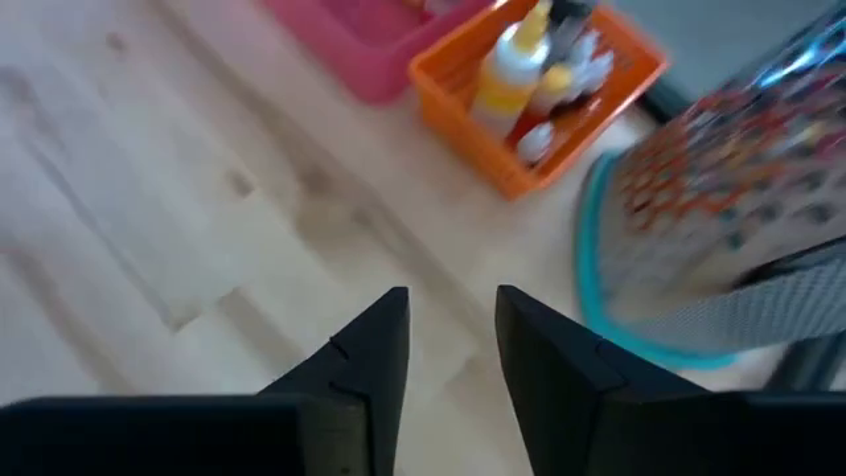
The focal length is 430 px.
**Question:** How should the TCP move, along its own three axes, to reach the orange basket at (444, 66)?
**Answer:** right by 0.2 inches; up by 2.4 inches; forward by 8.4 inches

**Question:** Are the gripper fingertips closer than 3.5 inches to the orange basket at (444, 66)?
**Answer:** no

